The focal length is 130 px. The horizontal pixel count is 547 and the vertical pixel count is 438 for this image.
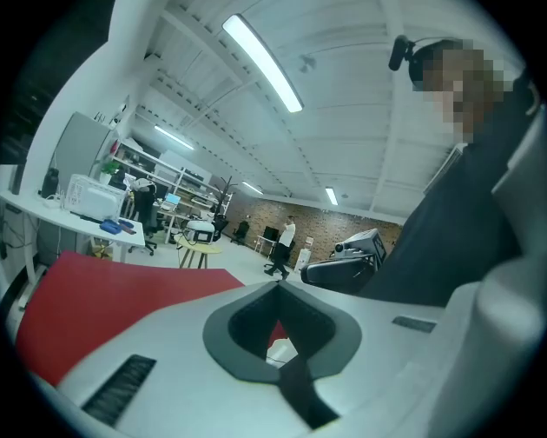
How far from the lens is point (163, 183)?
308.8 centimetres

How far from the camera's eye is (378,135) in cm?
145.9

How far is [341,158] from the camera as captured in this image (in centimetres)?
235.9

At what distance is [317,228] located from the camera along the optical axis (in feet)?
15.02

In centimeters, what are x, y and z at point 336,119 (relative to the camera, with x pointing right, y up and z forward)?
(92.4, 147.9, 154.5)

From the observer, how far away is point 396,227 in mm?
3360

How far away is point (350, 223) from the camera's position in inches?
161.87

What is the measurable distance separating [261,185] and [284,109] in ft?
12.32

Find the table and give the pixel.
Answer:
[111, 293]

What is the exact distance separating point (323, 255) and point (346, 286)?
449.5 cm

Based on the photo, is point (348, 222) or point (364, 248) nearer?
point (364, 248)

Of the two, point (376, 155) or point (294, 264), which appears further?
point (294, 264)

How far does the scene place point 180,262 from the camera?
2.07 meters

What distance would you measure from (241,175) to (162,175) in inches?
117.53

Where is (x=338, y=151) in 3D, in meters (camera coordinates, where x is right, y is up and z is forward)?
(1.247, 1.309, 2.212)

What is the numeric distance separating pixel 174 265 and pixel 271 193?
4579mm

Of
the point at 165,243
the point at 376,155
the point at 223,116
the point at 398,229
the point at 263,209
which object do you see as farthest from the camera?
the point at 263,209

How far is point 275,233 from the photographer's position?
5.13 m
